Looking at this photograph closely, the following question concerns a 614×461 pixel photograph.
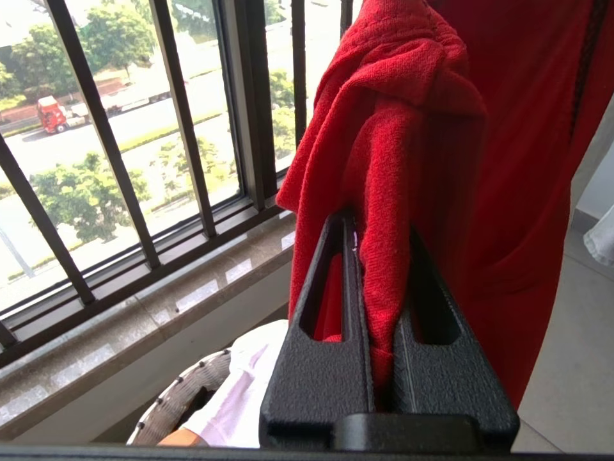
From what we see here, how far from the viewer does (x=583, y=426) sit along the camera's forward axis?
2.969ft

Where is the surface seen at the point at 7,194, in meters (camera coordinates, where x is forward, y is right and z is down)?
(0.612, -0.426, -0.051)

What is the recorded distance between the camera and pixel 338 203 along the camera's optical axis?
13.0cm

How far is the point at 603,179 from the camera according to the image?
121.8 centimetres

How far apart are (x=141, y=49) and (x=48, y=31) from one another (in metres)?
0.12

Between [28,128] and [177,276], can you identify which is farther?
[177,276]

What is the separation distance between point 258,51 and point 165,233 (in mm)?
414

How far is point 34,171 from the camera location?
62.5 centimetres

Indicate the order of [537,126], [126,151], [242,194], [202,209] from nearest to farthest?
[537,126], [126,151], [202,209], [242,194]

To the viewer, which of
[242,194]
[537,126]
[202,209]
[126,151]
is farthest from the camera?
[242,194]

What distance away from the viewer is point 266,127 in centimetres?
87.1

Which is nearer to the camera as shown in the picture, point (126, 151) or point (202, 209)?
point (126, 151)

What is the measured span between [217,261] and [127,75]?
1.372ft

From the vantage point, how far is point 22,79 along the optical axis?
1.848 ft

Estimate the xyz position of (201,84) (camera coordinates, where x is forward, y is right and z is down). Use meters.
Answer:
(0.781, -0.193, -0.270)

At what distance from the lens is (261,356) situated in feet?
2.15

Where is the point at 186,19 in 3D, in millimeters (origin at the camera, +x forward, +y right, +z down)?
(695, -197, -347)

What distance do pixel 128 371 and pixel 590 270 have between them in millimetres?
1317

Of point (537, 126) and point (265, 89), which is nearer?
point (537, 126)

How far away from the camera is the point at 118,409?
82.9 centimetres

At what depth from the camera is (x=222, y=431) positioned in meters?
0.60

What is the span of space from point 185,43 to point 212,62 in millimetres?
77

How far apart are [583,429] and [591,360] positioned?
8.03 inches
